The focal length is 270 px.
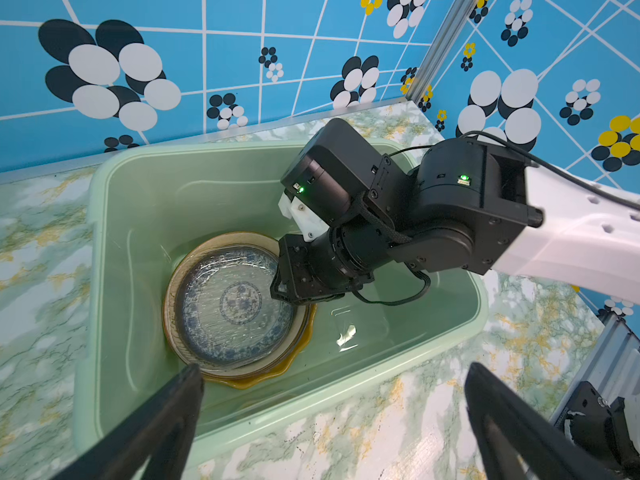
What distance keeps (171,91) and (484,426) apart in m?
0.583

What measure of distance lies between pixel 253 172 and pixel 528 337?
0.584 m

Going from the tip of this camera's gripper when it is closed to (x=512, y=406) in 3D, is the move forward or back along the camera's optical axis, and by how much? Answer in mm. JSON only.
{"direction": "back", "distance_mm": 24}

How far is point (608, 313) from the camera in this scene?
600mm

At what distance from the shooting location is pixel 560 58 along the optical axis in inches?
20.60

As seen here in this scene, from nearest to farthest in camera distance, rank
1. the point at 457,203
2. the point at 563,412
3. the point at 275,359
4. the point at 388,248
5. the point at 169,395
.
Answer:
the point at 169,395 → the point at 457,203 → the point at 388,248 → the point at 275,359 → the point at 563,412

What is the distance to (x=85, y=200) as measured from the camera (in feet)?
1.391

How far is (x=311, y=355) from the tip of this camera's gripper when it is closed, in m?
0.333

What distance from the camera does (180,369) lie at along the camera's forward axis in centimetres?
35.0

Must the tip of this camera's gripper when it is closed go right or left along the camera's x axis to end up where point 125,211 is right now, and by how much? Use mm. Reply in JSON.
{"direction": "left", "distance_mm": 190}

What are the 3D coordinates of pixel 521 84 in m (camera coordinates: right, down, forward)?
(0.470, -0.341, 0.595)

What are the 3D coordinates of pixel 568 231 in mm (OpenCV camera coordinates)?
(138, -4, 144)

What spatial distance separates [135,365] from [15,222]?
1.077 feet

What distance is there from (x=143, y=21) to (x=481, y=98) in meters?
0.742

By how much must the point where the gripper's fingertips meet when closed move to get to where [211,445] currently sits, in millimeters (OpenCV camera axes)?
(-74, 81, 88)

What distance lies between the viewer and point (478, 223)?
155mm

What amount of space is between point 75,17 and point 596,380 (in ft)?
3.299

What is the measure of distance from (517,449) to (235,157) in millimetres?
306

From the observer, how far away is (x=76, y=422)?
0.578ft

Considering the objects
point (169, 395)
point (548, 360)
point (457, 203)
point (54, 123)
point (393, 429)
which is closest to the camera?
point (169, 395)

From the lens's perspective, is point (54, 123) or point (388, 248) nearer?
point (388, 248)

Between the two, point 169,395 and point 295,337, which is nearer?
point 169,395

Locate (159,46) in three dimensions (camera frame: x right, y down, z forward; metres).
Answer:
(-0.249, -0.282, 0.412)

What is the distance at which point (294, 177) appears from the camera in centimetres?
19.4

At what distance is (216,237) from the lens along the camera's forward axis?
390 mm

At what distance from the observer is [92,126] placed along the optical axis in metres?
0.451

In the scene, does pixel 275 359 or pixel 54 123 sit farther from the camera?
pixel 54 123
